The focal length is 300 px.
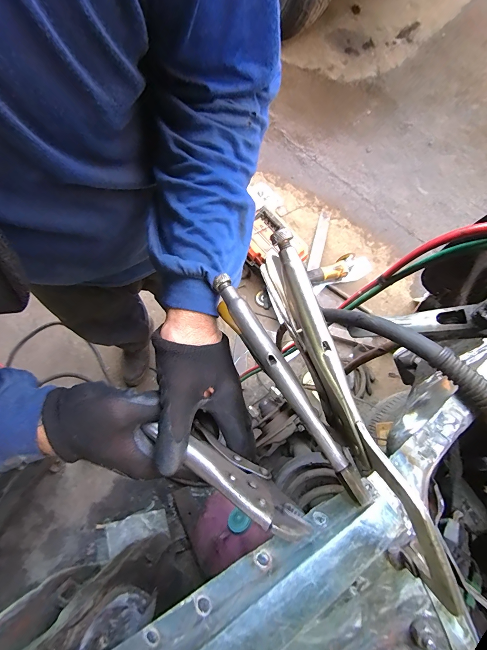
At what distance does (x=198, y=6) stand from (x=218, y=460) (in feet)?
1.09

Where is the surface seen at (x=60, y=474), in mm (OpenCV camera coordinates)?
(-764, 627, 1266)

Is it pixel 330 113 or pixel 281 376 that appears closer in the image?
pixel 281 376

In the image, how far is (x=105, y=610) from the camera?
0.37 meters

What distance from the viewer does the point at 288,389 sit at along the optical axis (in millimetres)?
243

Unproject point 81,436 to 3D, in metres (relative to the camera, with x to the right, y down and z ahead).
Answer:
(-0.133, 0.091, 0.248)

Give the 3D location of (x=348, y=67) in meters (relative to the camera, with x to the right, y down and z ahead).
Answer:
(0.596, -1.467, 1.723)

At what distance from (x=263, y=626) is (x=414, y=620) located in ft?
0.40

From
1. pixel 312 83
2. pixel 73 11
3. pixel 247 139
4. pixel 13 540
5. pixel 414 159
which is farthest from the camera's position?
pixel 312 83

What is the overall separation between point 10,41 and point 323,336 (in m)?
0.24

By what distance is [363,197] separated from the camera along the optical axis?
154.9cm

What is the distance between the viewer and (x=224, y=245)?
294 mm

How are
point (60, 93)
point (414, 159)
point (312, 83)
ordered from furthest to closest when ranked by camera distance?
point (312, 83) → point (414, 159) → point (60, 93)

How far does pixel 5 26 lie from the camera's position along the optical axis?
149 millimetres

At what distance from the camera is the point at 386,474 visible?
19.5 cm

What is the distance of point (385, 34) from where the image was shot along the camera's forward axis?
1.74 m

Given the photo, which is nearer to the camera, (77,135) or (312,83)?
(77,135)

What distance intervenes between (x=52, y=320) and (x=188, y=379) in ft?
4.72

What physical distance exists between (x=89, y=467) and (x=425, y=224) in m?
1.87

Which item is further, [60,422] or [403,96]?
[403,96]

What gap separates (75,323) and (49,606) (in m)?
0.57

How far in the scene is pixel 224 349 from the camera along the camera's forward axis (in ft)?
0.96

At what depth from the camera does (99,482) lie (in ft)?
4.04
